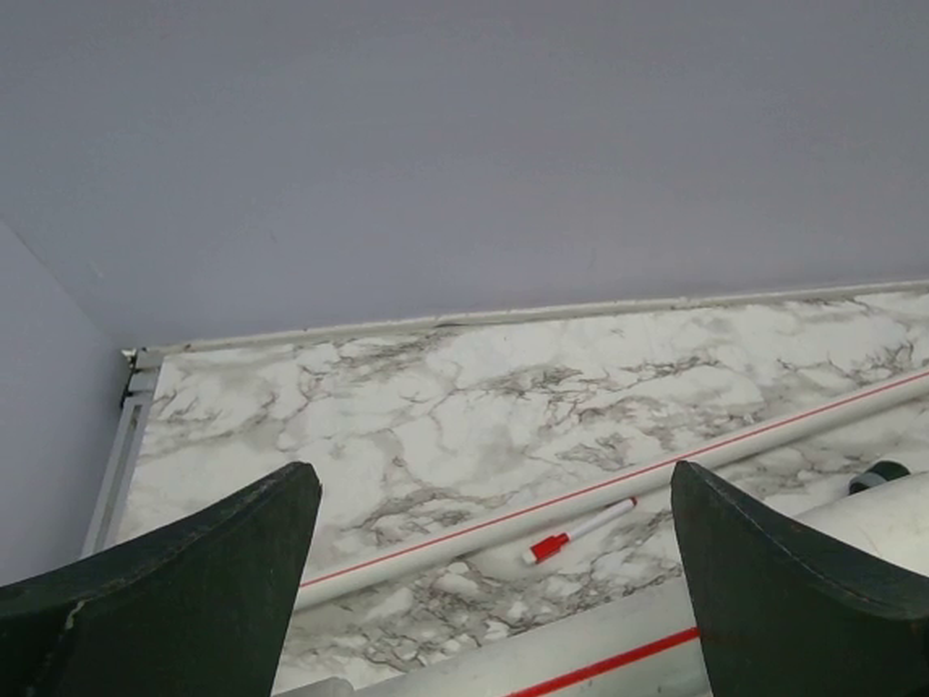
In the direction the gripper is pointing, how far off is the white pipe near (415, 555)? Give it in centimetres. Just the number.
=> 15.9
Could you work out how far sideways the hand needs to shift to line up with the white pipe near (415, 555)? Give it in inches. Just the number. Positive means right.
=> -3.3
